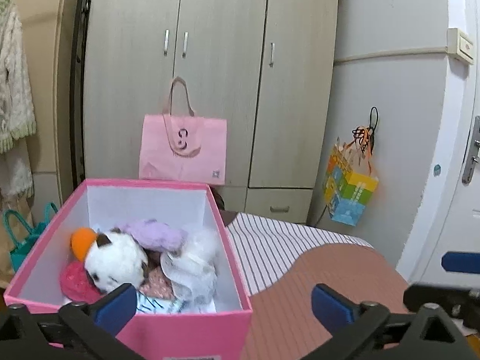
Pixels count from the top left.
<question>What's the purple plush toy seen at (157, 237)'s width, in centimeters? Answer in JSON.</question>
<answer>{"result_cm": 3.5}</answer>
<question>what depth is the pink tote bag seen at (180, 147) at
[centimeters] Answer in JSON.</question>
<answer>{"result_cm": 100.7}</answer>
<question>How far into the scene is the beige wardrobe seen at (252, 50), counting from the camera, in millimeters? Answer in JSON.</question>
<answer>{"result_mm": 998}</answer>
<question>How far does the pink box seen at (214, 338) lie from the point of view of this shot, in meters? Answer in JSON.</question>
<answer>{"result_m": 0.213}</answer>
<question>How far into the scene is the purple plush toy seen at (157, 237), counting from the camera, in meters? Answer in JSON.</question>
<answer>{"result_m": 0.325}</answer>
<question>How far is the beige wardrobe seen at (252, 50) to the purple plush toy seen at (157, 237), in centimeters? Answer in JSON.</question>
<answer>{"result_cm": 99.3}</answer>
